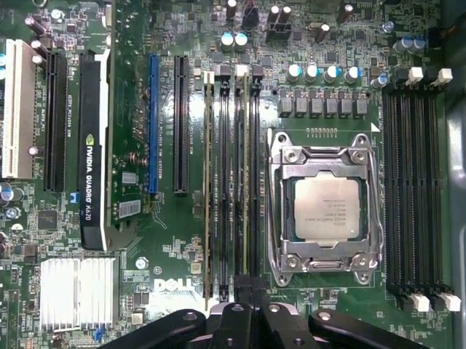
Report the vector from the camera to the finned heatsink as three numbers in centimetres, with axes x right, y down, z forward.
(-9.5, 6.9, 17.5)
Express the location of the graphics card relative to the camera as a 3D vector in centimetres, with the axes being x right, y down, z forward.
(-5.8, -1.4, 12.2)
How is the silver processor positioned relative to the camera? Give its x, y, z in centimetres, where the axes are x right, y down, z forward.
(6.3, 1.8, 18.8)
